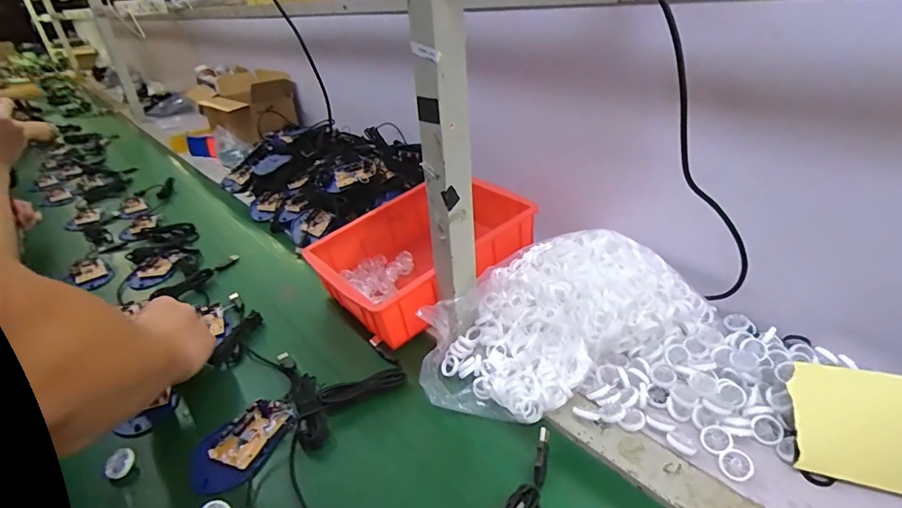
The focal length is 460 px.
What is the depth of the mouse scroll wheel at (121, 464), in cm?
45.3
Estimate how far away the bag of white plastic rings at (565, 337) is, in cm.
54.7
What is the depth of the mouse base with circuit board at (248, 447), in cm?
46.6
